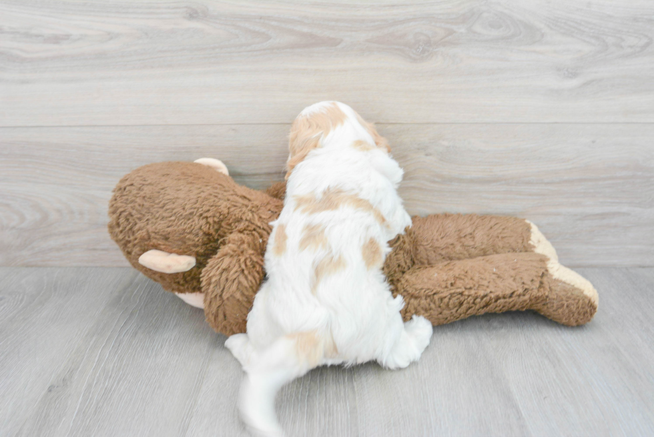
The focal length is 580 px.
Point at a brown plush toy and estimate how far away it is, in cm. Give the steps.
Position in the image: (419, 265)
Opposite edges: (112, 221), (596, 291)
Apparent span = sqrt((596 - 112)^2 + (291 - 221)^2) = 489 px
True span ≈ 54.0 cm
Distance from the camera = focal length * true span / apparent span = 580 * 54.0 / 489 = 64.0 cm
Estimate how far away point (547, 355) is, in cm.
63.5
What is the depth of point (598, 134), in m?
0.704
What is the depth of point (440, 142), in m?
0.709
